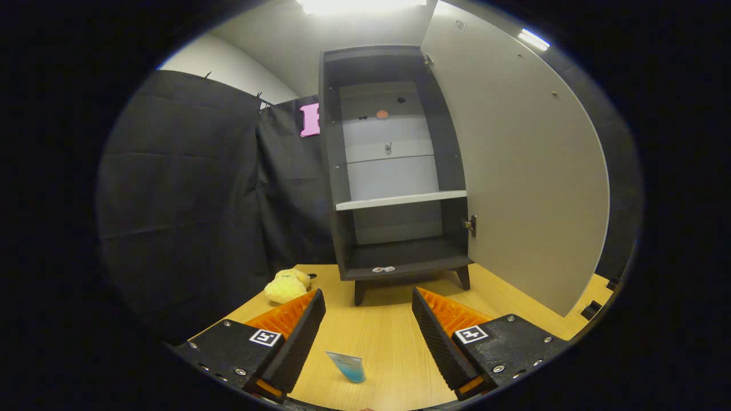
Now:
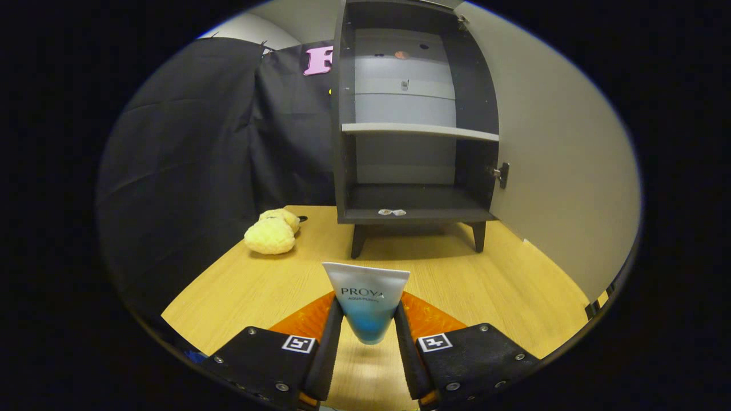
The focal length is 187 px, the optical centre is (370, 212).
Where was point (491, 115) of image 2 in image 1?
[460, 171]
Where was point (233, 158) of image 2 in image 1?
[245, 219]
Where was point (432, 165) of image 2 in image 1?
[420, 221]
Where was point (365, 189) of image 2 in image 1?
[363, 250]
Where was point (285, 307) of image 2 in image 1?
hidden
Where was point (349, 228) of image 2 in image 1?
[351, 283]
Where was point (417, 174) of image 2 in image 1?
[408, 231]
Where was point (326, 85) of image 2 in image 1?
[321, 149]
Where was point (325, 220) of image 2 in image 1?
[331, 276]
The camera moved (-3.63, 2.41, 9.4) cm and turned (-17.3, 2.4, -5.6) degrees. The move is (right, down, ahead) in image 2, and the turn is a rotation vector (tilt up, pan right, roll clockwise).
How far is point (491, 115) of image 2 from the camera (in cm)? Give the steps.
Same point in image 1: (460, 171)
Lens distortion: too large to triangulate
Depth by eye ≈ 29.4 cm
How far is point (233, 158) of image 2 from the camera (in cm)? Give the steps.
Same point in image 1: (245, 219)
Lens distortion: too large to triangulate
Depth by eye ≈ 65.8 cm
